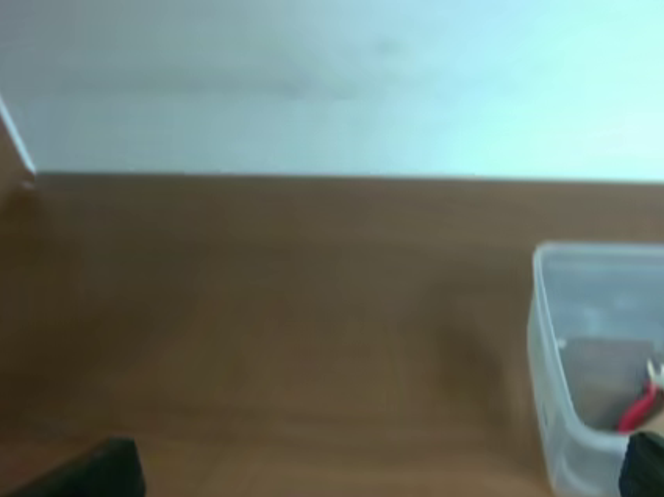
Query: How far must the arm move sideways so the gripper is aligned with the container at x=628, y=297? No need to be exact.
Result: 214 millimetres to the right
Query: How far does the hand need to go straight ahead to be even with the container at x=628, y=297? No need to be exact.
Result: 323 millimetres
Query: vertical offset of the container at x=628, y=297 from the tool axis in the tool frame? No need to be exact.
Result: 136 millimetres down
